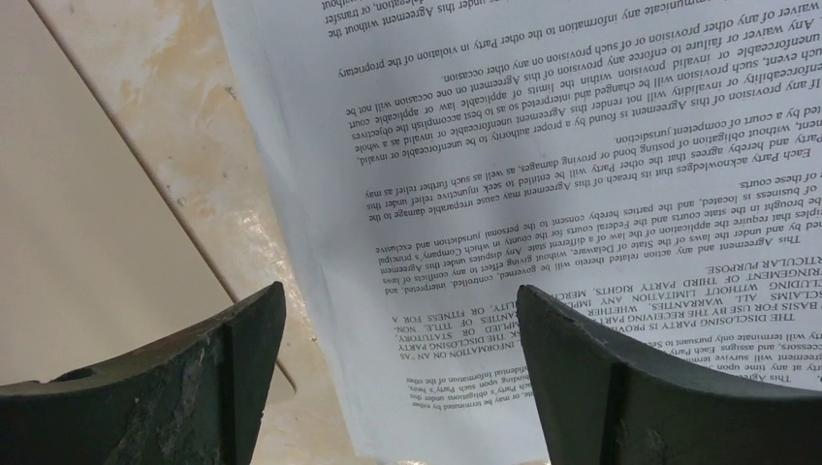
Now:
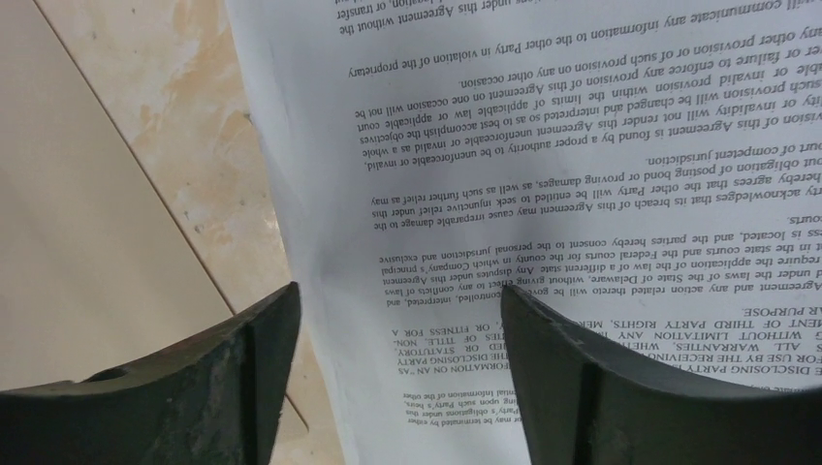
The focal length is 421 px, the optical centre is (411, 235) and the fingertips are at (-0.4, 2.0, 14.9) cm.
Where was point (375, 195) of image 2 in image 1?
[368, 188]
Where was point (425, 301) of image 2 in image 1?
[421, 288]
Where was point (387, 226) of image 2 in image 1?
[381, 218]
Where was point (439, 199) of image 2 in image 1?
[429, 188]
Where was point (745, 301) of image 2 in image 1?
[708, 260]
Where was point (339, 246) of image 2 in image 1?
[336, 237]
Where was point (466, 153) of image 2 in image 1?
[452, 143]
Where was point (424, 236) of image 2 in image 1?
[416, 225]
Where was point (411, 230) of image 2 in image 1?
[404, 219]
